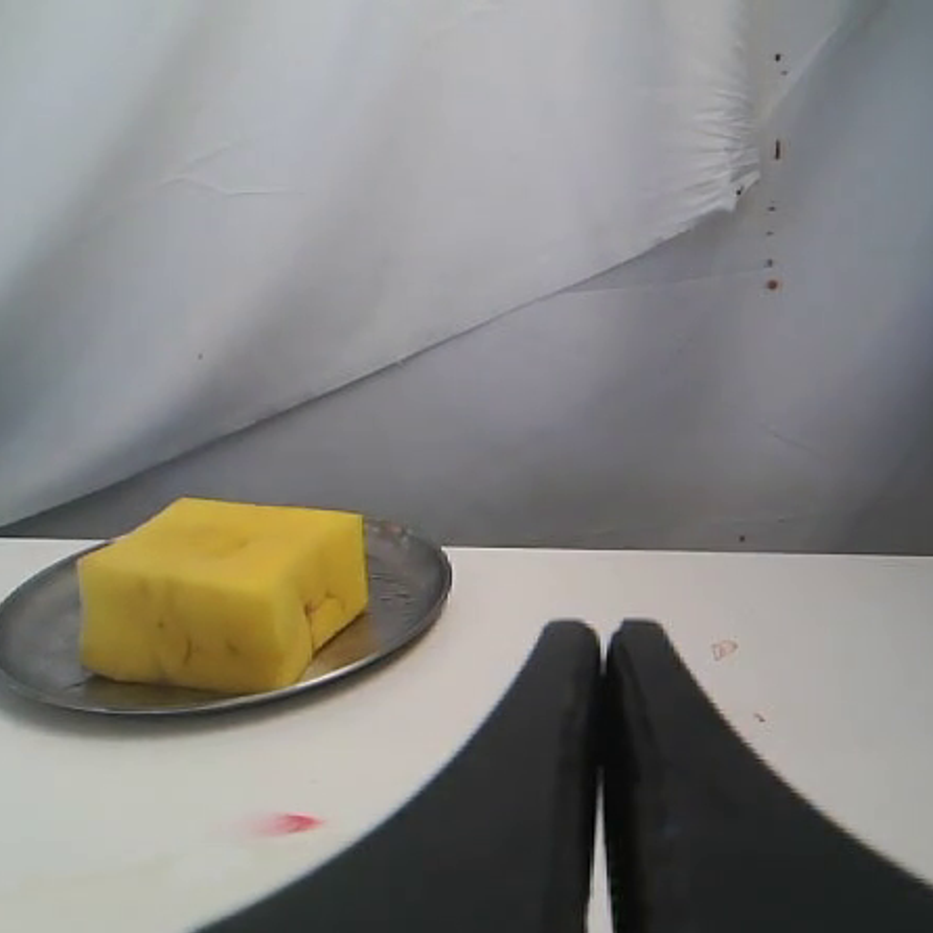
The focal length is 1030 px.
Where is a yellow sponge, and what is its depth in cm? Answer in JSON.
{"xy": [220, 597], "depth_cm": 53.7}
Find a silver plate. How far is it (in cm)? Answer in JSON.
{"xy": [34, 626], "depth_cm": 61.1}
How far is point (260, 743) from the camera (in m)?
0.511
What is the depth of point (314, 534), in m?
0.587
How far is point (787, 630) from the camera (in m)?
0.616
